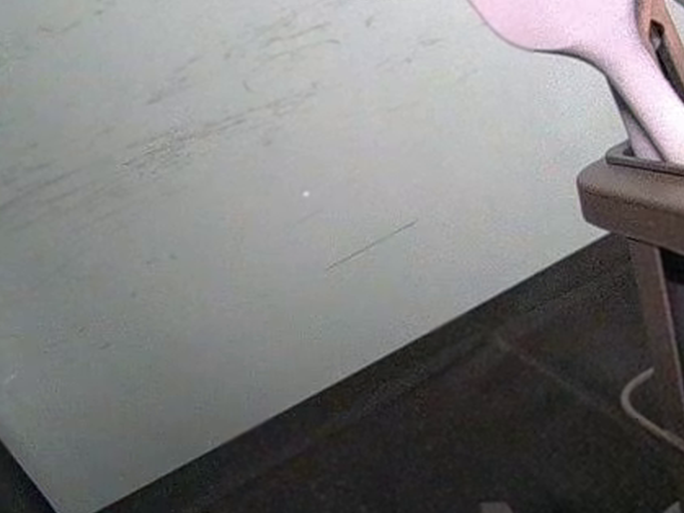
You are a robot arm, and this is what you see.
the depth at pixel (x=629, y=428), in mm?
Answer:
The depth is 312 millimetres.
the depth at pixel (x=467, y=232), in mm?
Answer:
The depth is 785 millimetres.
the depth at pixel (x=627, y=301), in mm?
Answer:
The depth is 401 millimetres.
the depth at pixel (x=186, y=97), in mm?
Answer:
The depth is 630 millimetres.
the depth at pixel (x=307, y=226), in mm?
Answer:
The depth is 709 millimetres.
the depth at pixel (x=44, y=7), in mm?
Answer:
The depth is 567 millimetres.
